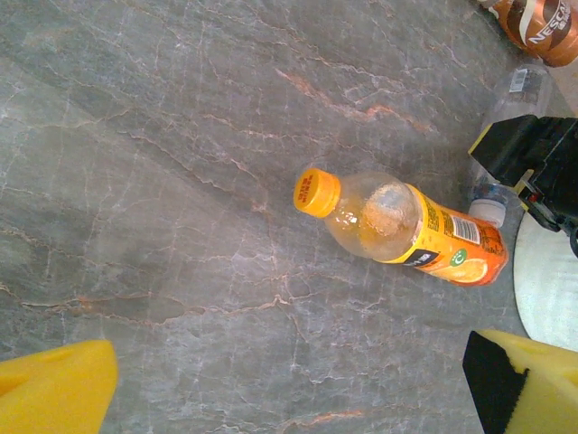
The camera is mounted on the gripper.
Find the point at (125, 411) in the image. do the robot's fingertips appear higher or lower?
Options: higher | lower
higher

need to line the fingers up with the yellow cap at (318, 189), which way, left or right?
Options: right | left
right

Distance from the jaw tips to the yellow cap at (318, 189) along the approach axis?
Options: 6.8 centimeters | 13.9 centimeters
13.9 centimeters

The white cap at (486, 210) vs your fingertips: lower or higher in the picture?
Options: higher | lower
higher

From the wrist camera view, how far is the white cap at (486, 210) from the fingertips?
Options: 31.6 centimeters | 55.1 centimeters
31.6 centimeters

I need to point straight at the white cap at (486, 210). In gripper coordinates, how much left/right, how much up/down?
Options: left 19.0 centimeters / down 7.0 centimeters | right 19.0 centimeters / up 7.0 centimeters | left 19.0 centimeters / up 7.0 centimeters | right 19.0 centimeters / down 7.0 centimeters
right 19.0 centimeters / down 7.0 centimeters

